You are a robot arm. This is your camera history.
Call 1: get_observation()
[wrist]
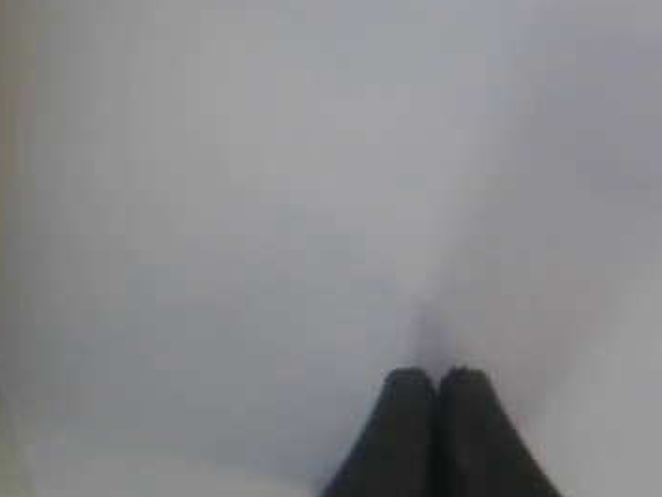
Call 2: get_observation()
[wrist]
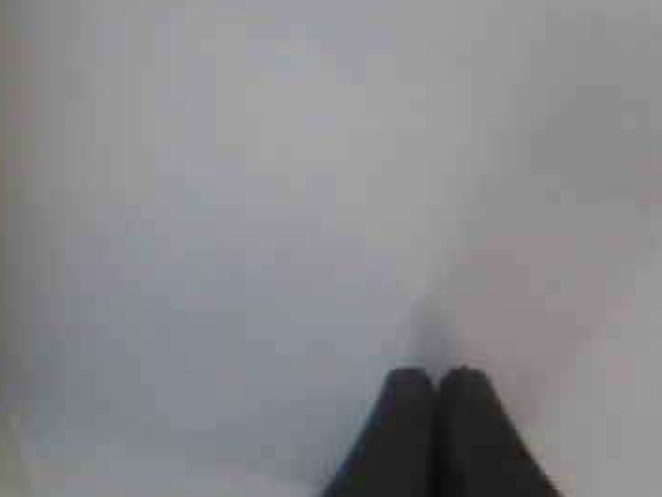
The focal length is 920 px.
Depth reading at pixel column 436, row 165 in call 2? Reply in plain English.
The distance between the lens and pixel column 436, row 165 in call 2 is 0.122 metres.

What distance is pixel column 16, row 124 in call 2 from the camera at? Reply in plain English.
The depth of pixel column 16, row 124 in call 2 is 0.120 metres.

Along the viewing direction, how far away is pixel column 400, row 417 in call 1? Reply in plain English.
Pixel column 400, row 417 in call 1 appears at a camera distance of 0.102 metres.

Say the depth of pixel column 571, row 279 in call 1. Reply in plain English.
The camera's distance to pixel column 571, row 279 in call 1 comes out to 0.124 metres.

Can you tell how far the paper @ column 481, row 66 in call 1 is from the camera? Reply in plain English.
The depth of the paper @ column 481, row 66 in call 1 is 0.120 metres.

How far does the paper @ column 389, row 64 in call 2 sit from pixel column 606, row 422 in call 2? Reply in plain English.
distance from pixel column 606, row 422 in call 2 to the paper @ column 389, row 64 in call 2 is roughly 0.057 metres

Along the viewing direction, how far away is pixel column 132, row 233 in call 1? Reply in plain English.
The distance from the camera to pixel column 132, row 233 in call 1 is 0.122 metres.

